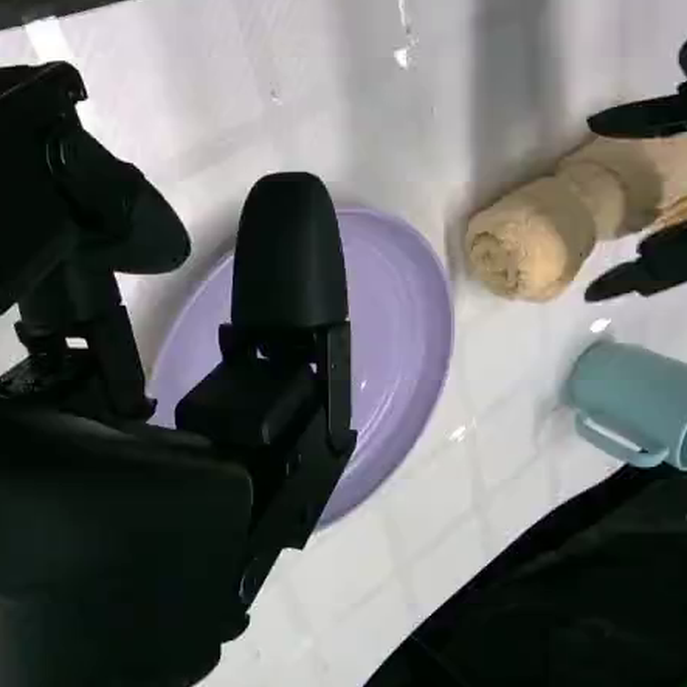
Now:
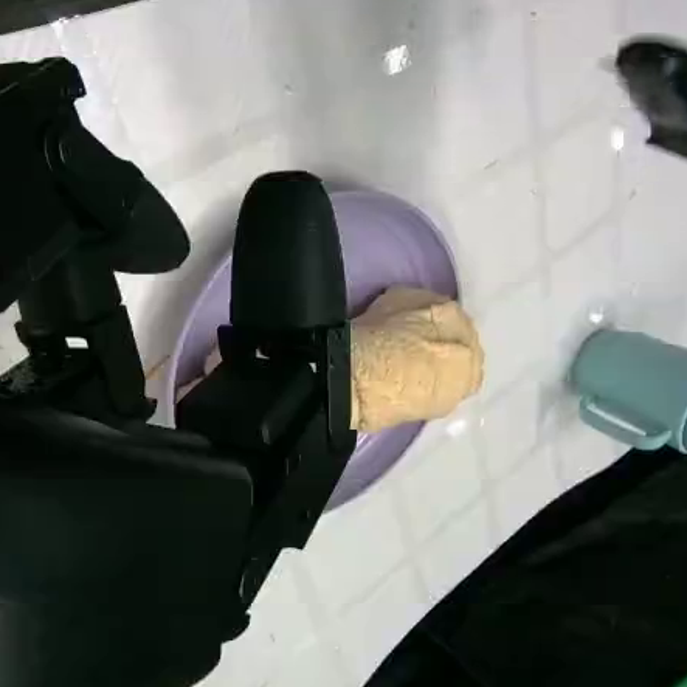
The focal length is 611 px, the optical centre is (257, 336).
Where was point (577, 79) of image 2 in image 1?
[579, 89]
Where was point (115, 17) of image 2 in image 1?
[95, 24]
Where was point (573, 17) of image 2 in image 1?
[575, 25]
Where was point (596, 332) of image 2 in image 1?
[594, 344]
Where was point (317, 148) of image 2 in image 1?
[307, 158]
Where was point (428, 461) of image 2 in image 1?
[420, 475]
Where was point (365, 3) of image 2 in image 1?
[359, 10]
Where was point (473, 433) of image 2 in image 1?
[467, 446]
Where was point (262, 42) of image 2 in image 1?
[251, 50]
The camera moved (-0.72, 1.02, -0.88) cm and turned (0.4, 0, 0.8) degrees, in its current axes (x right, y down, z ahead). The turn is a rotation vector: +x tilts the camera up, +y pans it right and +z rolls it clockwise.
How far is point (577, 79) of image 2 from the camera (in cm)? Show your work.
Match in image 1: (579, 89)
Lens distortion: small
Without the rotation = (579, 89) rotated by (-0.4, 0, -0.8) degrees = (575, 89)
Disparity in y = 89 − 79 = 10 px
Pixels from centre = 89 − 336 = -247 px
Depth = (focal length × move down − pixels from centre × move ahead) / disparity = (611 × 1.02 − (-247) × (-0.88)) / 10 = (623.22 − 217.36) / 10 = 405.86 / 10 = 40.6 cm
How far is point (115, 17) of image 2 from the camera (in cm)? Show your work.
Match in image 1: (95, 24)
Lens distortion: small
Without the rotation = (95, 24) rotated by (-0.4, 0, -0.8) degrees = (91, 32)
Disparity in x = 91 − 115 = -24 px
Pixels from centre = 91 − 257 = -166 px
Depth = (focal length × move right − pixels from centre × move ahead) / disparity = (611 × (-0.72) − (-166) × (-0.88)) / (-24) = (-439.92 − 146.08) / (-24) = -586 / (-24) = 24.4 cm
